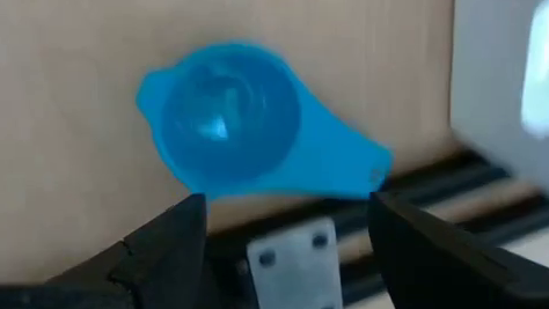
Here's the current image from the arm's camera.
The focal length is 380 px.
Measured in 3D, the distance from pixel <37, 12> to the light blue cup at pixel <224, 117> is 9.2 cm.
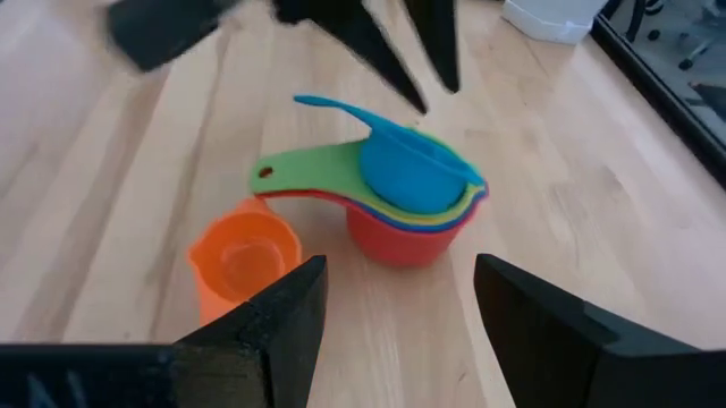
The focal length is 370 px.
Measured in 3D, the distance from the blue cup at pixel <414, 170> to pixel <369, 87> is 20.1 cm.
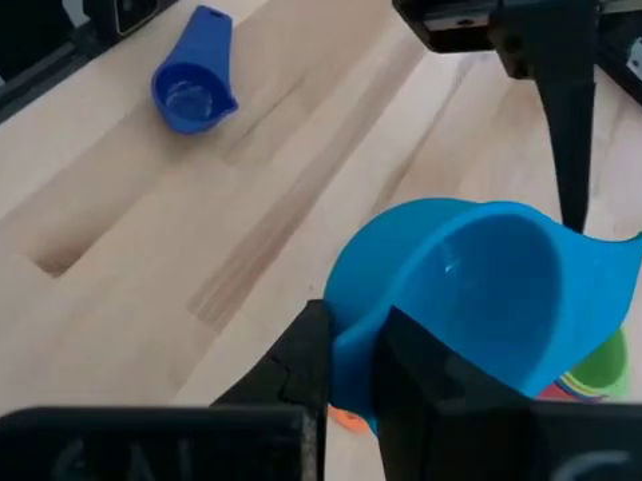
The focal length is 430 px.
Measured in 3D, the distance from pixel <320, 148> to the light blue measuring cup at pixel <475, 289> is 23.7 cm.
